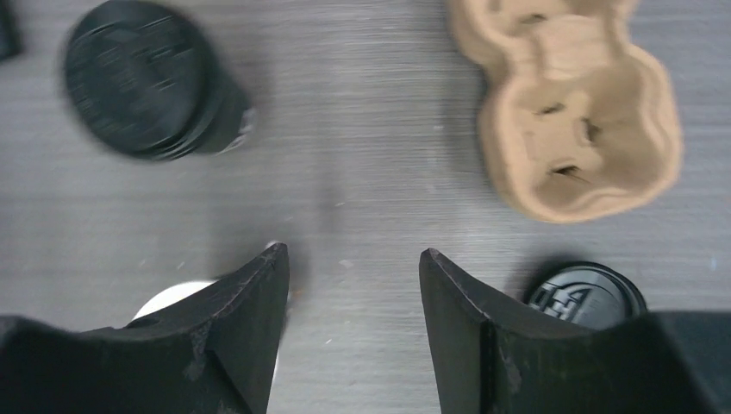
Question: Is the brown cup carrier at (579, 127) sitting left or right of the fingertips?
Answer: Right.

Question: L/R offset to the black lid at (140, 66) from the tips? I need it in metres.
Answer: Left: 0.114 m.

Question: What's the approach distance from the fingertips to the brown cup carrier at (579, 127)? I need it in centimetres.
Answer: Approx. 13.6 cm.

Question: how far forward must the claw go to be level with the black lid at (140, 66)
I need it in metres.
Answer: Approx. 0.104 m.

